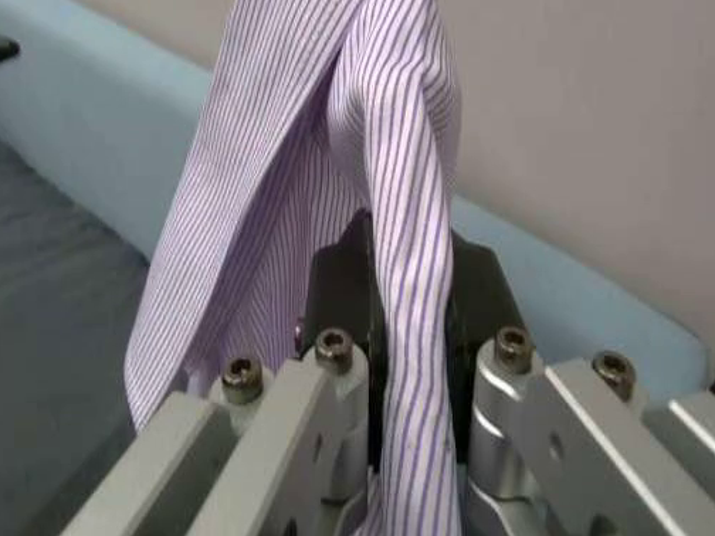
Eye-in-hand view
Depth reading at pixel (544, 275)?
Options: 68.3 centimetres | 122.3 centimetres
68.3 centimetres
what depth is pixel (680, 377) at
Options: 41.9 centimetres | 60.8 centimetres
60.8 centimetres
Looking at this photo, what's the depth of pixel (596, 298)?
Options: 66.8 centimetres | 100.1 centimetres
66.8 centimetres
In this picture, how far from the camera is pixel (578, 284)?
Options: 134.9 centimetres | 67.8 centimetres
67.8 centimetres
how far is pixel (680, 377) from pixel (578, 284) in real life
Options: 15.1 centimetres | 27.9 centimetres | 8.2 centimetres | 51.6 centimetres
15.1 centimetres
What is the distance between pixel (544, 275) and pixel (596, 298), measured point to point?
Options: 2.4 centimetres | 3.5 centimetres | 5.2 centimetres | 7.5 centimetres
7.5 centimetres
